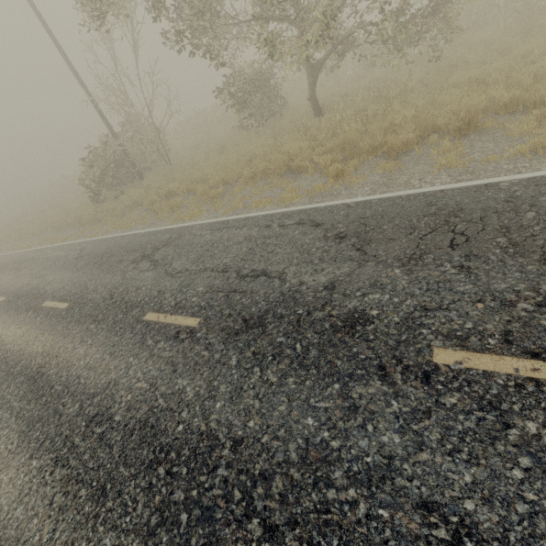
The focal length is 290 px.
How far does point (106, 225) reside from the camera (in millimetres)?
13817

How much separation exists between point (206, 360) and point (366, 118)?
8646 mm

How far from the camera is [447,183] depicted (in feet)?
18.4

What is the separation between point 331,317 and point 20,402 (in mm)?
5874

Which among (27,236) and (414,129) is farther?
(27,236)

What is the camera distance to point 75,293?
814cm

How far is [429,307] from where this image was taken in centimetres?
350

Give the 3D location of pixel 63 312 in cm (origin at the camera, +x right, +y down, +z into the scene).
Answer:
(-540, 101, 746)

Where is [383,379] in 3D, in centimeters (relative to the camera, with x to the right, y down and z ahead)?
(113, 109, 308)

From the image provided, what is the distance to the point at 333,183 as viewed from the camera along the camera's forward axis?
24.5ft

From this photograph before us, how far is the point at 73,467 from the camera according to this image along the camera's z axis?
382cm

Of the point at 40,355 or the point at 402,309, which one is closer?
the point at 402,309

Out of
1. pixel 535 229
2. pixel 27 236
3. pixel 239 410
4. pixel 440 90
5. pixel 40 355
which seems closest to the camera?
pixel 239 410

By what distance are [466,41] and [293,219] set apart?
1201cm

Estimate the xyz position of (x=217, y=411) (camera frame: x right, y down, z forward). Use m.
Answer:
(-0.67, 1.67, 3.56)

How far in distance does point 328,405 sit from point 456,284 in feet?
6.96

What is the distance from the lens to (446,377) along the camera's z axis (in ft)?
9.40

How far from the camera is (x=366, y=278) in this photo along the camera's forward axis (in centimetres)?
425

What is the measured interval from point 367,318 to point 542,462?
1.87m

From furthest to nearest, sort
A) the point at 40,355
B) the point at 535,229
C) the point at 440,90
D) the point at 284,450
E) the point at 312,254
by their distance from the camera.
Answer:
the point at 440,90, the point at 40,355, the point at 312,254, the point at 535,229, the point at 284,450

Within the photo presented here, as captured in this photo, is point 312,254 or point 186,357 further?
point 312,254

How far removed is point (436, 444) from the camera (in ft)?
8.27
